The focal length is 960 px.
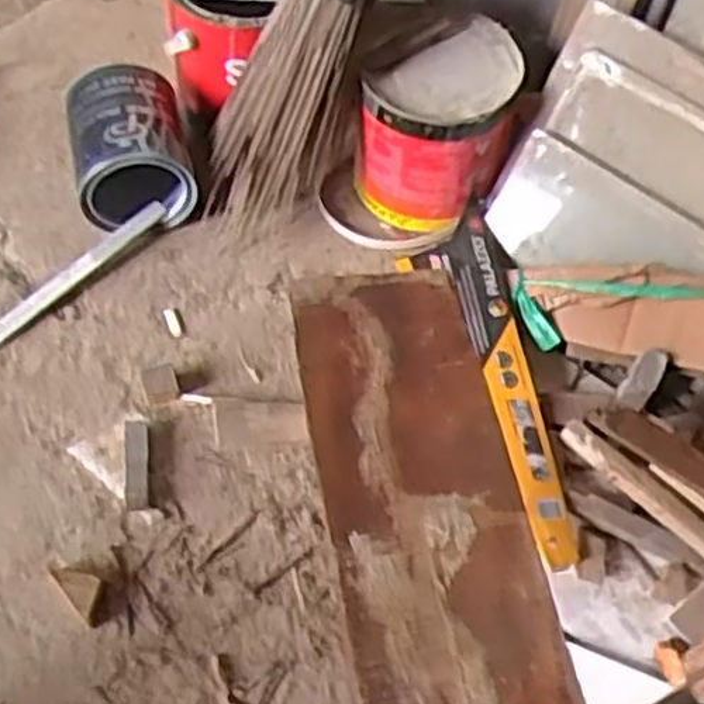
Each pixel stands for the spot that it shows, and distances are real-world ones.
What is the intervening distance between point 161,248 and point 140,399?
162 millimetres

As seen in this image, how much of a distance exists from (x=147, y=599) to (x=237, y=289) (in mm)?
303

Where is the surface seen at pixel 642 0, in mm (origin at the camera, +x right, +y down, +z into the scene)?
(267, -322, 878)

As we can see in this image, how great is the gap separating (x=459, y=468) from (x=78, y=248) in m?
0.499

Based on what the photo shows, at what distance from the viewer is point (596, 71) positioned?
33.90 inches

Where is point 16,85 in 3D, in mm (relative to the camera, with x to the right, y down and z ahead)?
(-350, -278, 1015)

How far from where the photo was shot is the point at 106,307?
893 millimetres

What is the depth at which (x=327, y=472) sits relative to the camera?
57.2 cm

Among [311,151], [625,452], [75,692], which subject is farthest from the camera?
[311,151]

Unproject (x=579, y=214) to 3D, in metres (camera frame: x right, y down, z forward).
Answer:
(0.208, -0.126, 0.878)

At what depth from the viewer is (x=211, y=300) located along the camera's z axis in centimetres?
90.5

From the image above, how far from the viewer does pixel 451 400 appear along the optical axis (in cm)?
62.0

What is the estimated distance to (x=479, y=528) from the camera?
0.568 metres

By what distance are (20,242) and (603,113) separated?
1.827ft

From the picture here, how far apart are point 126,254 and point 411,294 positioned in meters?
0.367

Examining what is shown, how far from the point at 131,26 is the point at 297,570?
671mm

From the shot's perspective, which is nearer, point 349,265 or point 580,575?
point 580,575

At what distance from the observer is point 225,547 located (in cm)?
78.1

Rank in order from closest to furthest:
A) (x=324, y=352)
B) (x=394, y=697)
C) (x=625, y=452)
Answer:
(x=394, y=697) < (x=324, y=352) < (x=625, y=452)

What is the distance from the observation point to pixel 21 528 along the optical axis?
0.781 m

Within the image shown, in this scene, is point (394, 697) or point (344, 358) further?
point (344, 358)

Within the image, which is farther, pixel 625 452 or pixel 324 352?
pixel 625 452

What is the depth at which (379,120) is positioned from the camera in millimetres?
868
